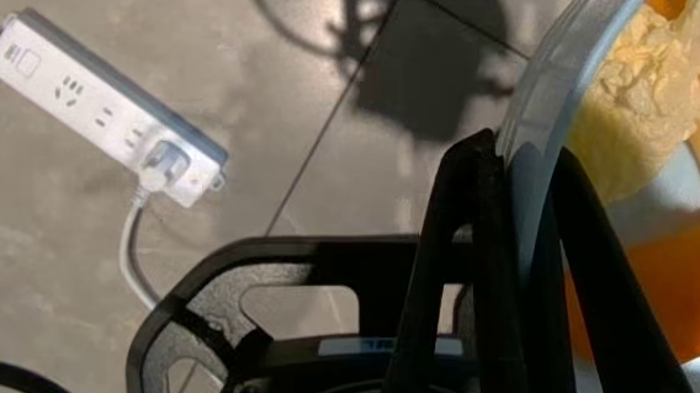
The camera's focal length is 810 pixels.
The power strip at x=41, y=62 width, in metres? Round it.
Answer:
My estimate is 0.06 m.
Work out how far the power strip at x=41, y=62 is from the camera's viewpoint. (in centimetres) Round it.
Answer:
Estimated at 67 cm.
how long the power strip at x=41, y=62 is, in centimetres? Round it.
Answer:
Roughly 22 cm at its longest.
